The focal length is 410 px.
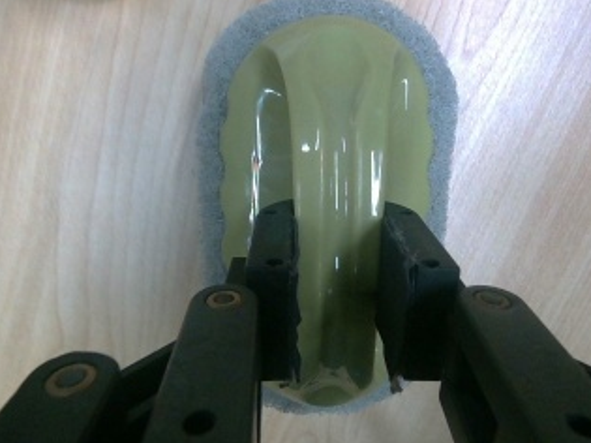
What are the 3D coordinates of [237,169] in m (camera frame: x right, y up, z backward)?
(-0.017, 0.015, -0.117)

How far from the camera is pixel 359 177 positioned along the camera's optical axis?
94 millimetres

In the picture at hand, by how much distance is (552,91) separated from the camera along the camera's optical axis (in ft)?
0.490

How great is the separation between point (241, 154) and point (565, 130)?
12.4 centimetres

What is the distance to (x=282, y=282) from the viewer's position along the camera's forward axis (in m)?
0.077

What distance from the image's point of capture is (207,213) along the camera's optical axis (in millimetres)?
163

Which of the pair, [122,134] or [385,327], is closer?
[385,327]

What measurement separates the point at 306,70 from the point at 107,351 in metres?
0.157

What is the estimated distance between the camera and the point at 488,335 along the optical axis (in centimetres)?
6.3

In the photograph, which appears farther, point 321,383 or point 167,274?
point 167,274

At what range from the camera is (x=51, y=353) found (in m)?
0.186

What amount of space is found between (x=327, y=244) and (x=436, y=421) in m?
0.131

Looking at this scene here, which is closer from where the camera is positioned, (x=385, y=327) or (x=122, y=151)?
(x=385, y=327)

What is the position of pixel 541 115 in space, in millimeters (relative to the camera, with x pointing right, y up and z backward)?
(92, 40, -151)

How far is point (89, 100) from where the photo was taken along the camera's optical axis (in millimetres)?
160

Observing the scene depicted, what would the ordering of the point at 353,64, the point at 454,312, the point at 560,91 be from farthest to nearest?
1. the point at 560,91
2. the point at 353,64
3. the point at 454,312

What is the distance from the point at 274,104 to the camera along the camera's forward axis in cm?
10.5

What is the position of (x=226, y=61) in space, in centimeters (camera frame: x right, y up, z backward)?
(-2.5, 5.7, -14.5)

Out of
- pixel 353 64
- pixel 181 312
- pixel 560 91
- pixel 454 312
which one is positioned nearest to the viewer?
pixel 454 312

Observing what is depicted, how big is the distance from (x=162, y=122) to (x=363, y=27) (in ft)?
0.305

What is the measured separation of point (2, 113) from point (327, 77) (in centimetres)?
14.4

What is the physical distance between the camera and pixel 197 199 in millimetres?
166

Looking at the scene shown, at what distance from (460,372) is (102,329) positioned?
16.1 centimetres
